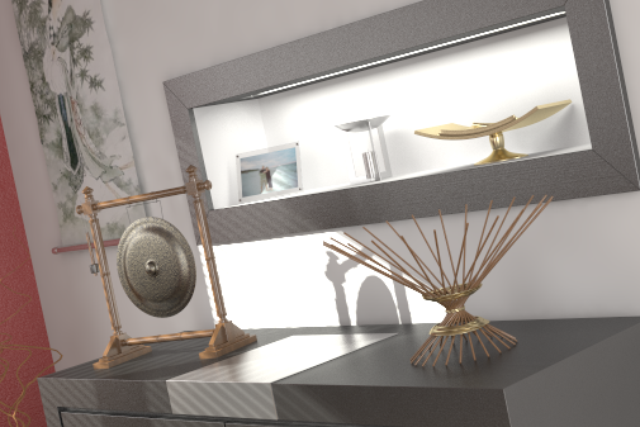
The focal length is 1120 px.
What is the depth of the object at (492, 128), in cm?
274.9
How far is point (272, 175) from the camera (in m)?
3.325
